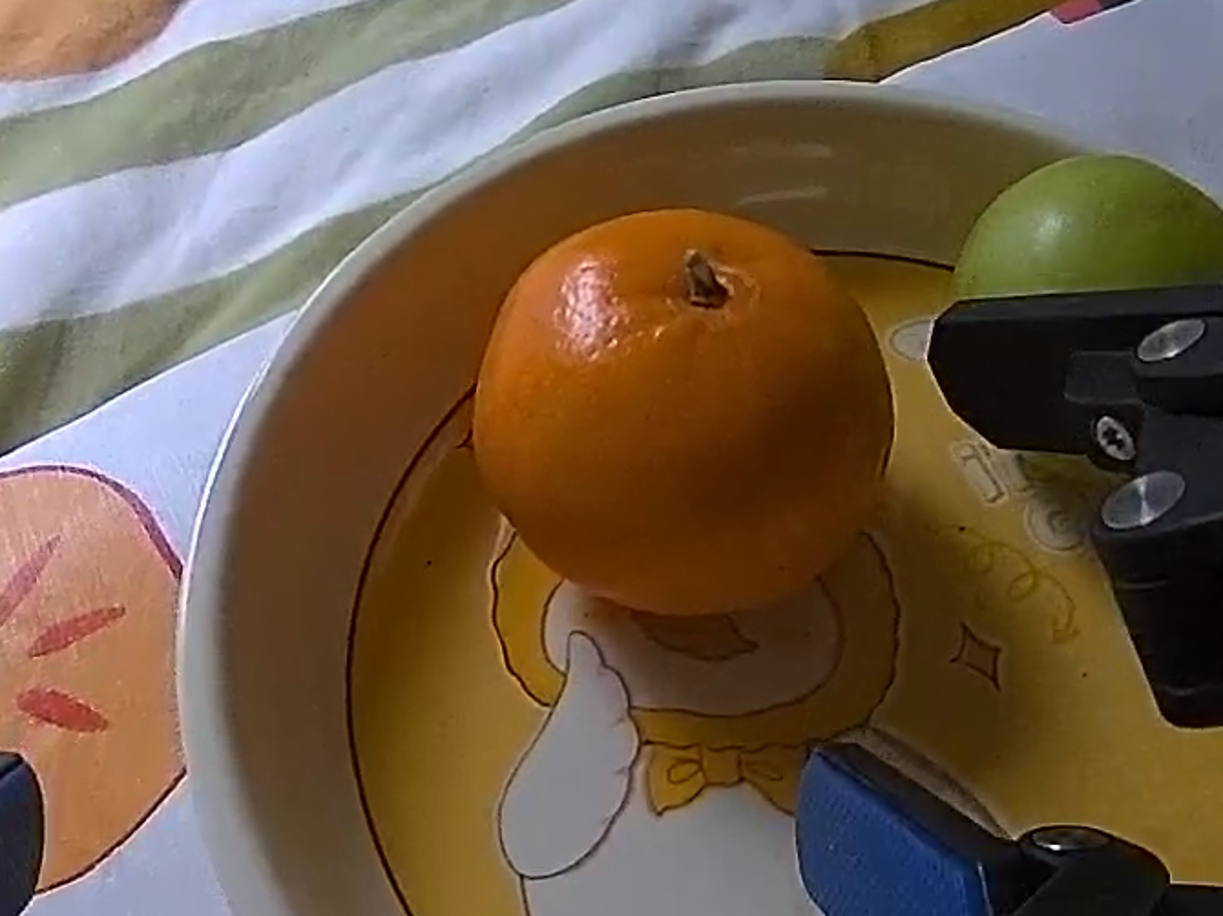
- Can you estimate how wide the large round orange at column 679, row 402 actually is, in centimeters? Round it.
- 6 centimeters.
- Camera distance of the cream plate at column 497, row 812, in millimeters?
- 192 millimeters.
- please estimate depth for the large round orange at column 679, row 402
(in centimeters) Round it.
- 18 centimeters.
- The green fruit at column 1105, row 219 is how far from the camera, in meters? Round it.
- 0.18 meters.
